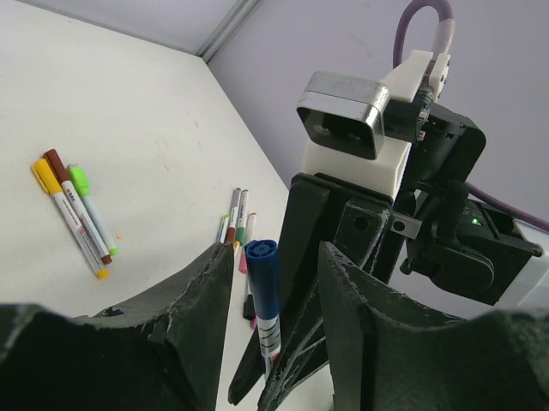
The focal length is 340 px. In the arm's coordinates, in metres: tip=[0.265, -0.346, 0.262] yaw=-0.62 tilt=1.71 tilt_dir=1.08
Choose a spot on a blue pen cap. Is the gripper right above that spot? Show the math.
Blue pen cap: at (262, 253)
Going straight down, the gripper lands at: (61, 400)
Gap right in the image ≈ -0.016 m, ignoring height (the point only appears right of the landing spot because of the viewpoint)
Gap up in the image ≈ -0.019 m, ignoring height (the point only appears above the landing spot because of the viewpoint)
Image right, in the arm's axes = (cos(yaw), sin(yaw)) = (cos(-0.62), sin(-0.62)) = (0.814, -0.581)
Image up, in the arm's axes = (-sin(yaw), cos(yaw)) = (0.581, 0.814)
Move = gap right * image right + gap up * image up = -0.016 * (0.814, -0.581) + (-0.019) * (0.581, 0.814) = (-0.024, -0.006) m
New position = tip + move = (0.265, -0.346) + (-0.024, -0.006) = (0.241, -0.352) m
Distance to move = sqrt((-0.024)^2 + (-0.006)^2) = 0.025 m
Lined up (within 0.02 m)? 0.025 >= 0.02, so no
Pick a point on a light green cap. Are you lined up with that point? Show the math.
Light green cap: at (79, 179)
Going straight down, the gripper lands at: (61, 400)
Gap right in the image ≈ -0.088 m, ignoring height (the point only appears right of the landing spot because of the viewpoint)
Gap up in the image ≈ 0.194 m
Image right, in the arm's axes = (cos(yaw), sin(yaw)) = (cos(-0.62), sin(-0.62)) = (0.814, -0.581)
Image up, in the arm's axes = (-sin(yaw), cos(yaw)) = (0.581, 0.814)
Move = gap right * image right + gap up * image up = -0.088 * (0.814, -0.581) + 0.194 * (0.581, 0.814) = (0.041, 0.209) m
New position = tip + move = (0.265, -0.346) + (0.041, 0.209) = (0.306, -0.137) m
Distance to move = sqrt(0.041^2 + 0.209^2) = 0.213 m
Lined up (within 0.02 m)? 0.213 >= 0.02, so no
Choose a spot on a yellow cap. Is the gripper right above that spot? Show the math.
Yellow cap: at (43, 171)
Going straight down, the gripper lands at: (61, 400)
Gap right in the image ≈ -0.119 m
Gap up in the image ≈ 0.182 m
Image right, in the arm's axes = (cos(yaw), sin(yaw)) = (cos(-0.62), sin(-0.62)) = (0.814, -0.581)
Image up, in the arm's axes = (-sin(yaw), cos(yaw)) = (0.581, 0.814)
Move = gap right * image right + gap up * image up = -0.119 * (0.814, -0.581) + 0.182 * (0.581, 0.814) = (0.009, 0.217) m
New position = tip + move = (0.265, -0.346) + (0.009, 0.217) = (0.274, -0.129) m
Distance to move = sqrt(0.009^2 + 0.217^2) = 0.217 m
Lined up (within 0.02 m)? 0.217 >= 0.02, so no
